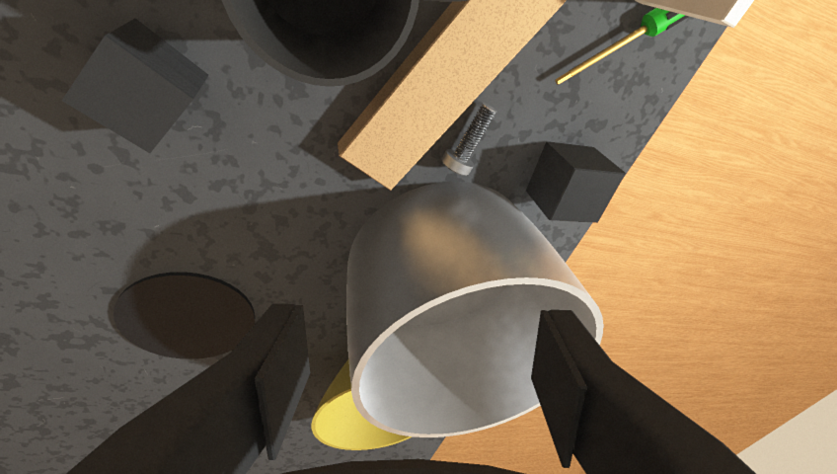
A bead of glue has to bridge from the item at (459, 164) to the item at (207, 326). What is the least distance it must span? approximately 0.199 meters
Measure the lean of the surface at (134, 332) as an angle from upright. approximately 90°
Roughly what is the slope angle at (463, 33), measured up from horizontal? approximately 0°
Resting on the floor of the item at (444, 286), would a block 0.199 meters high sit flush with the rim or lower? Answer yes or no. no
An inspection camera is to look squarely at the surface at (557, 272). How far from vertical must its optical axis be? approximately 90°
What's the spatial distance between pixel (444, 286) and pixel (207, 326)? approximately 0.239 meters
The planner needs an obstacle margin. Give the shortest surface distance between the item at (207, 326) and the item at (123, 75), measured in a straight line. approximately 0.122 meters
